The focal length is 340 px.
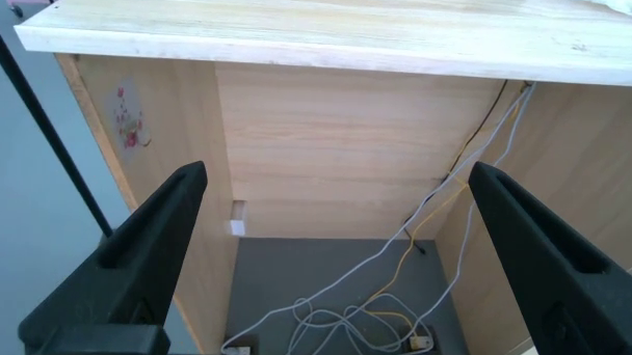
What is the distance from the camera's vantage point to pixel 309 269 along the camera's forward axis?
3.983ft

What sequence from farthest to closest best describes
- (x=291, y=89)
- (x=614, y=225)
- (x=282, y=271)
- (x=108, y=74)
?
(x=282, y=271), (x=291, y=89), (x=614, y=225), (x=108, y=74)

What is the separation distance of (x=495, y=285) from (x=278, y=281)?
654mm

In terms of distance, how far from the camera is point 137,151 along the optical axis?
386 millimetres

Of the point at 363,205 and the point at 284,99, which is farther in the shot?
the point at 363,205

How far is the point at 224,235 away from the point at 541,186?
806 millimetres

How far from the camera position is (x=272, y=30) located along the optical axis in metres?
0.271

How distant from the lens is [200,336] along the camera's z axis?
0.746 m

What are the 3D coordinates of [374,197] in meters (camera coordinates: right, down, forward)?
(0.191, 0.067, 1.160)

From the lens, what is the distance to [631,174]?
2.053 ft

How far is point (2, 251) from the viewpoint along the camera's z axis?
1.138 m

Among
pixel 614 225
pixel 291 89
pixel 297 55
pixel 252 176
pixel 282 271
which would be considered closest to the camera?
pixel 297 55

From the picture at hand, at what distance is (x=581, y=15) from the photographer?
1.199ft

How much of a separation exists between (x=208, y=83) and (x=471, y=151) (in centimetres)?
73.0

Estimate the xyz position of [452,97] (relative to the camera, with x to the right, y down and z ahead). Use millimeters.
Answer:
(345, -203, 902)

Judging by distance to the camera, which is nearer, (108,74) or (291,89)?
(108,74)

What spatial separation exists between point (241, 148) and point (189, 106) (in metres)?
0.382

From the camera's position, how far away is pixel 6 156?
139.7 cm

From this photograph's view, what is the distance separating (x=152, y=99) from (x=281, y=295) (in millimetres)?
862

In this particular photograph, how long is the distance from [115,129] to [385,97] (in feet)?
2.239

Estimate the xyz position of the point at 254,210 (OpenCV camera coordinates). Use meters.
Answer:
(-0.207, 0.110, 1.178)

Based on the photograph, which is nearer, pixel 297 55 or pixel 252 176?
pixel 297 55

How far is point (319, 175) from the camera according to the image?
107.9 centimetres
